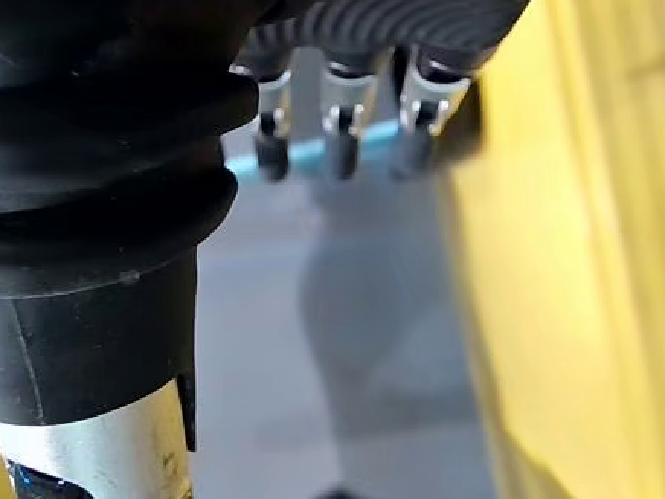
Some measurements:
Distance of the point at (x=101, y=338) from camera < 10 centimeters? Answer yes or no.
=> yes
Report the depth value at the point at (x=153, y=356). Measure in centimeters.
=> 8.0 centimeters
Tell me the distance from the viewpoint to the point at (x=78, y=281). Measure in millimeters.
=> 59 millimeters
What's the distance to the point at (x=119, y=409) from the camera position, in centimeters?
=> 8.1 centimeters
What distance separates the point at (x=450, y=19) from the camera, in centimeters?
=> 8.6 centimeters
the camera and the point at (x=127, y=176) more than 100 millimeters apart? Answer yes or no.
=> no
